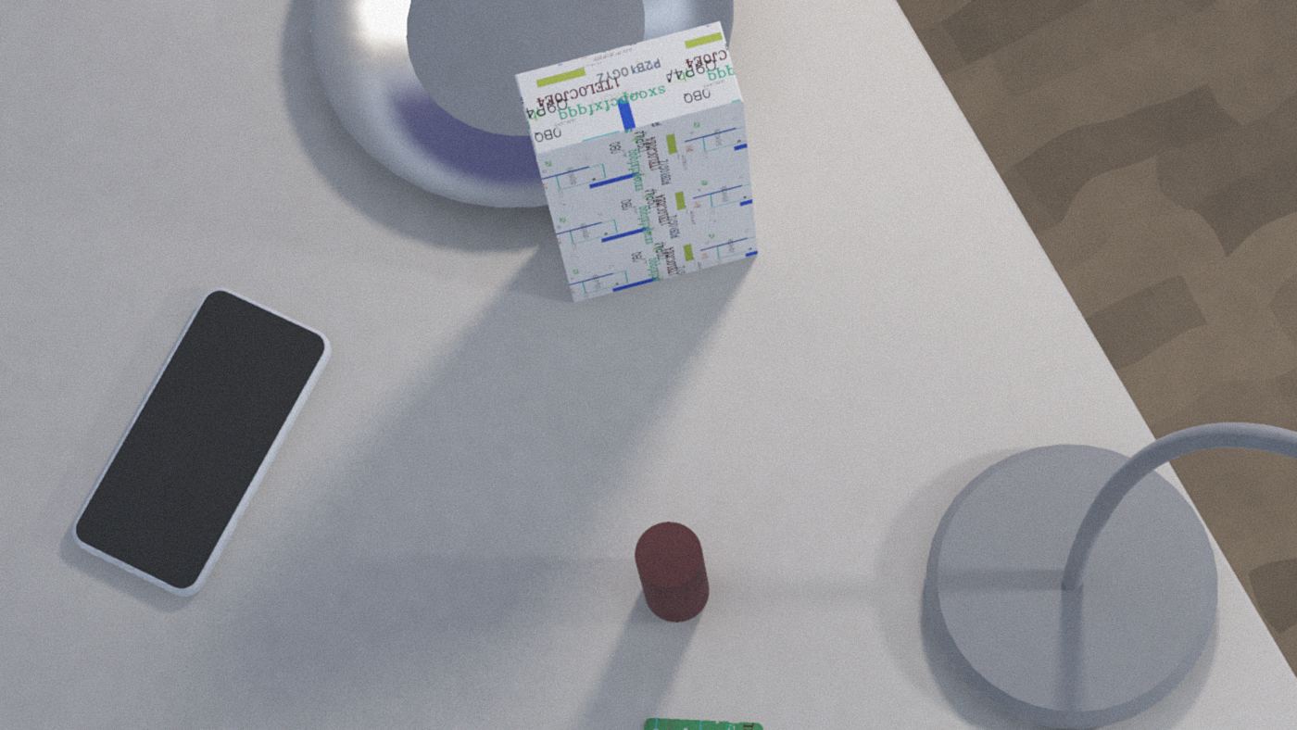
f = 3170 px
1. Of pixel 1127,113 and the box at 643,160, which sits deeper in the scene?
pixel 1127,113
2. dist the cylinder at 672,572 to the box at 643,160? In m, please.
0.18 metres
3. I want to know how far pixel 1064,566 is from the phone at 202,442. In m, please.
0.40 metres
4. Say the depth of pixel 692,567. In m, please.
1.39 metres
